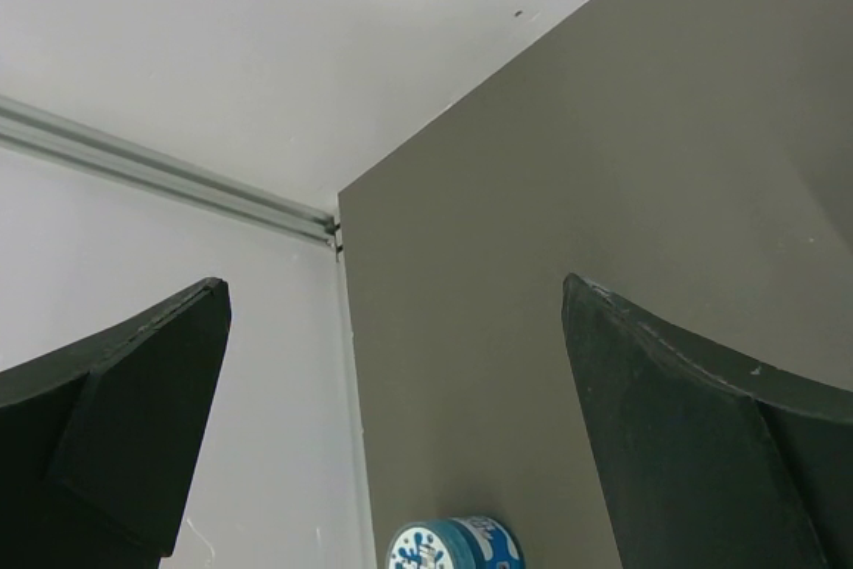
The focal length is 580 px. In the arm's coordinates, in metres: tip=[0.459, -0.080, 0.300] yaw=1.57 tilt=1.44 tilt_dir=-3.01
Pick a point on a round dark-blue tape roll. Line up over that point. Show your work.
Round dark-blue tape roll: at (458, 543)
Spot straight below the gripper: (752, 420)
Offset right in the picture ≈ -0.169 m
Offset up in the picture ≈ -0.060 m
Picture right, in the arm's axes = (cos(yaw), sin(yaw)) = (cos(1.57), sin(1.57)) = (0.001, 1.000)
Picture up, in the arm's axes = (-sin(yaw), cos(yaw)) = (-1.000, 0.001)
Move = offset right · picture right + offset up · picture up = -0.169 · (0.001, 1.000) + (-0.060) · (-1.000, 0.001) = (0.060, -0.169) m
New position = tip + move = (0.459, -0.080) + (0.060, -0.169) = (0.519, -0.249) m
Distance to move = √(0.060² + (-0.169)²) = 0.179 m
Lined up before moving (within 0.02 m)? 0.179 ≥ 0.02, so no
